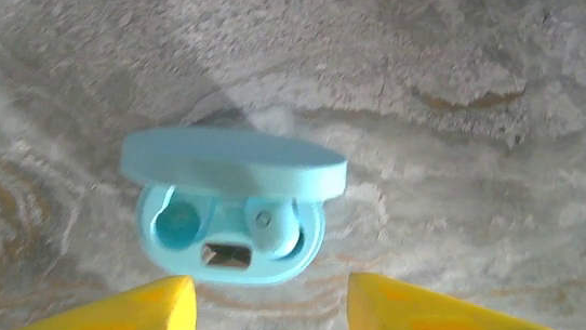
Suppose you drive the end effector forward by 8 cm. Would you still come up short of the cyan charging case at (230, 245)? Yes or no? No.
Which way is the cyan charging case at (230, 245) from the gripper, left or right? Relative to the end effector, the cyan charging case at (230, 245) falls on the left.
